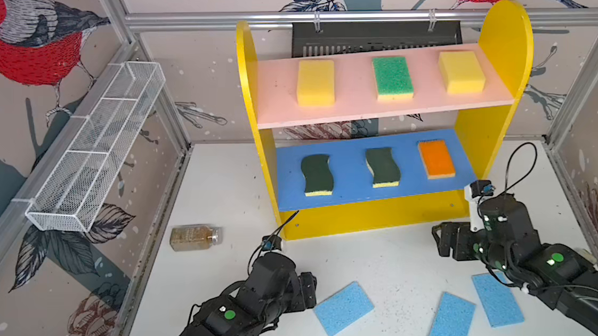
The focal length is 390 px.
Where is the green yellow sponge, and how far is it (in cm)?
(393, 83), 73.9 cm
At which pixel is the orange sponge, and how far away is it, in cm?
(438, 163), 96.7 cm
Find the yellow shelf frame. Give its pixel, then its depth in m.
(512, 44), 0.681 m
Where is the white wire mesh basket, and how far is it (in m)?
(70, 199), 0.708 m
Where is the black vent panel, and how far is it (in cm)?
(309, 40), 95.6 cm
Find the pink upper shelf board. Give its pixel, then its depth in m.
(354, 88), 0.758 m
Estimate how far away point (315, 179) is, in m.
0.932
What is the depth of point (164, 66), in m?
1.058
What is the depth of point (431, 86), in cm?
75.4
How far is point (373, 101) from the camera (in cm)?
73.8
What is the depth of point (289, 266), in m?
0.641
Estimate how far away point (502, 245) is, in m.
0.604
